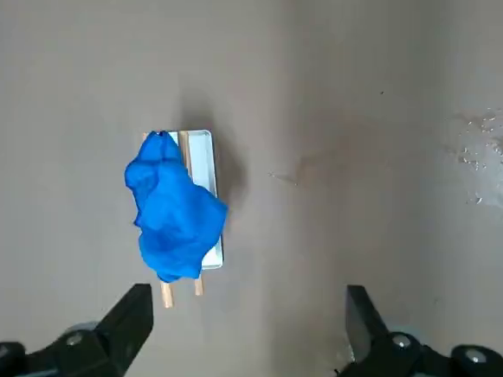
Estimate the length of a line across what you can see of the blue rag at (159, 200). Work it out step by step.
Actual size ≈ 15.3 cm
Edges: (129, 163), (203, 256)
Size in pixels = √((203 - 129)² + (256 - 163)²) = 119 px
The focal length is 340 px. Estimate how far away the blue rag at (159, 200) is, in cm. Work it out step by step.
Depth = focal length · actual size / size in pixels = 340 · 15.3 / 119 = 43.7 cm
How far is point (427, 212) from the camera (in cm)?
59.9
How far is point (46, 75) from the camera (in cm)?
53.6
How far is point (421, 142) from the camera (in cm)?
57.9
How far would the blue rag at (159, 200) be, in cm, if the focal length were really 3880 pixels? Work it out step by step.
Depth = focal length · actual size / size in pixels = 3880 · 15.3 / 119 = 498.9 cm
